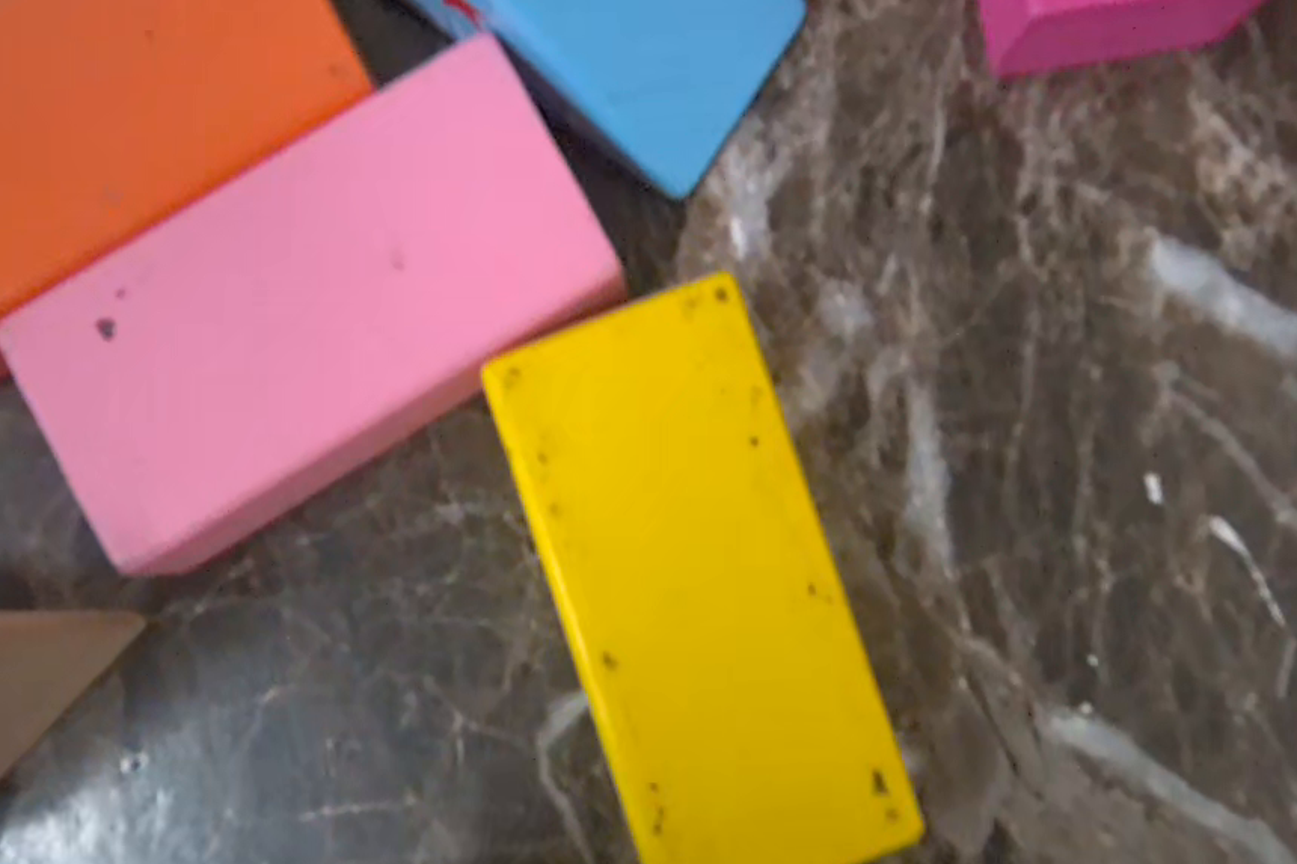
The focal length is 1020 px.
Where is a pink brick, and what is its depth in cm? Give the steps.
Pixel: (306, 306)
Edge pixels: (60, 467), (565, 161)
Span in the image = sqrt((565 - 60)^2 + (467 - 161)^2) = 590 px
Real span ≈ 6.0 cm
Distance from the camera = focal length * real span / span in the image = 1020 * 6.0 / 590 = 10.4 cm
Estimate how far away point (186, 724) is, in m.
0.12
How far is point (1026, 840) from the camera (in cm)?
11.8
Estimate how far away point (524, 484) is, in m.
0.11
